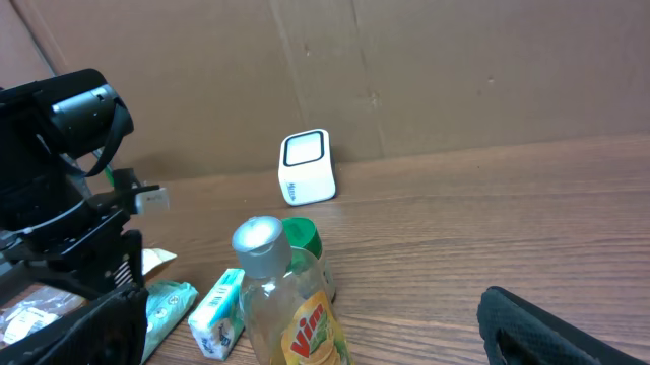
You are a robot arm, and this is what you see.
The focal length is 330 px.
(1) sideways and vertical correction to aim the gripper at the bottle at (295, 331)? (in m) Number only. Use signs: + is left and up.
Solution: (0.017, -0.093)
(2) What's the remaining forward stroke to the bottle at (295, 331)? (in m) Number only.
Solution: 0.070
